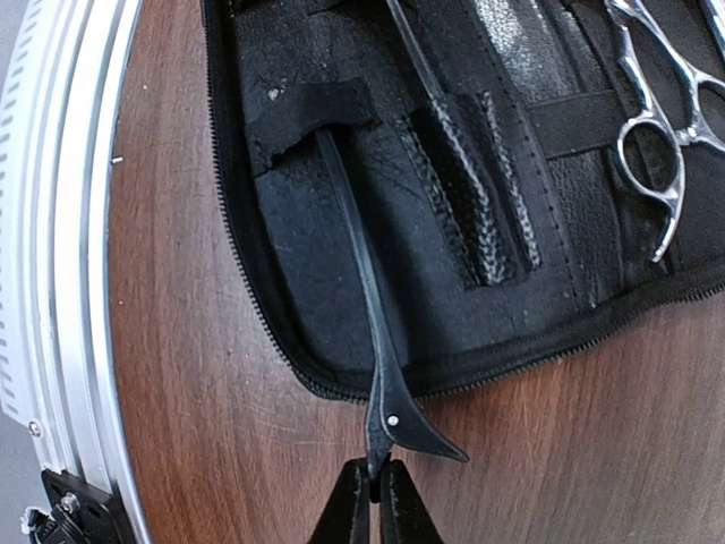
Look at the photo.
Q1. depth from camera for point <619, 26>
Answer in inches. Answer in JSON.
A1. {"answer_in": 3.5}

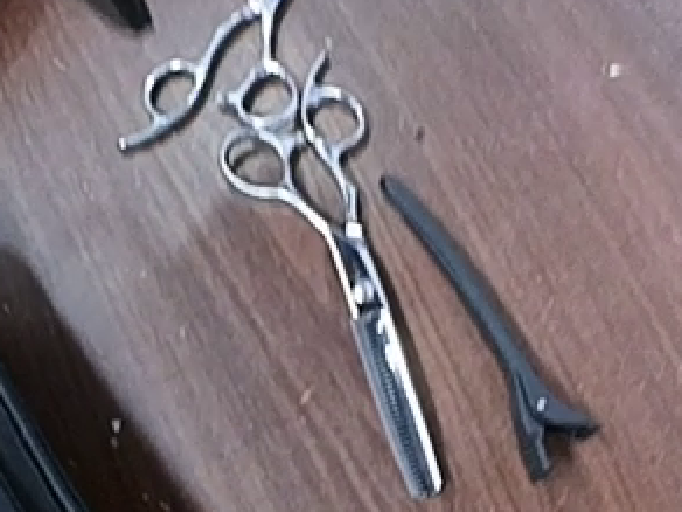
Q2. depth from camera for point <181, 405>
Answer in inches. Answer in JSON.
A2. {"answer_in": 10.2}

